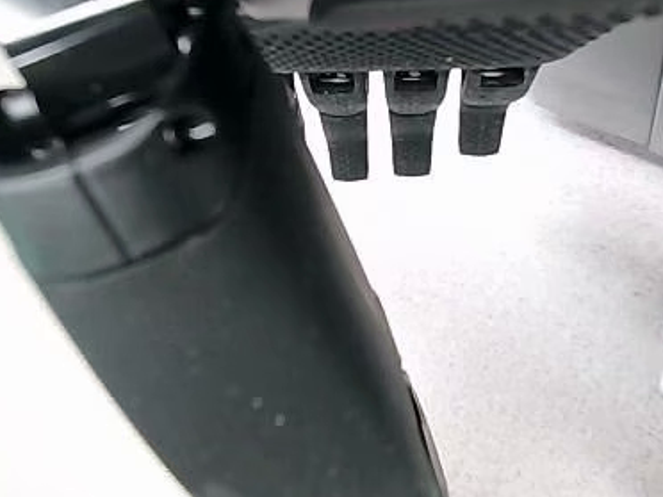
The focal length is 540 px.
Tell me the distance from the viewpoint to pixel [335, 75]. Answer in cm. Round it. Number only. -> 12
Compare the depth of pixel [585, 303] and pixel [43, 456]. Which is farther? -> pixel [43, 456]
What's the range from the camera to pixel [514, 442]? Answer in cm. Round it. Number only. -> 54
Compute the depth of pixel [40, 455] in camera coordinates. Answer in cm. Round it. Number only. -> 81
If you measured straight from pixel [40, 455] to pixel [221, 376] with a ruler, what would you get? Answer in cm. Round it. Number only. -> 89
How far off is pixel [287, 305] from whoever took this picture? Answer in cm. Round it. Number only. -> 7
